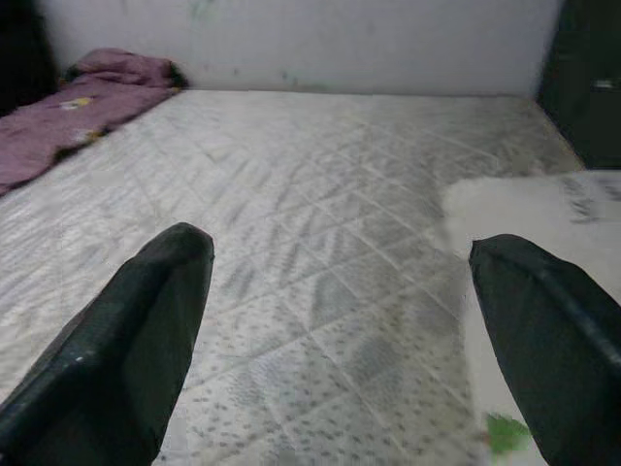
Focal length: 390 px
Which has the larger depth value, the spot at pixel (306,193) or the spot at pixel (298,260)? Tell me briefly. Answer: The spot at pixel (306,193) is farther.
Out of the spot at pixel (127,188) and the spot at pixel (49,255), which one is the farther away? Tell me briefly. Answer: The more distant is the spot at pixel (127,188).
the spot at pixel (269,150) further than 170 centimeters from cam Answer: Nope
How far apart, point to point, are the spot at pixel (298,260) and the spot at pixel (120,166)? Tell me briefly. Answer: 59.9 centimeters
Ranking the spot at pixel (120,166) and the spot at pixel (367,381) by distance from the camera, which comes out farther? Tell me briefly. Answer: The spot at pixel (120,166) is further away.
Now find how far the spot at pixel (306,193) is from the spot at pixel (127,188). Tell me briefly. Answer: Approximately 40.8 centimeters.
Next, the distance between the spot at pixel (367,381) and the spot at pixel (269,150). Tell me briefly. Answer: Roughly 68.0 centimeters in a straight line.
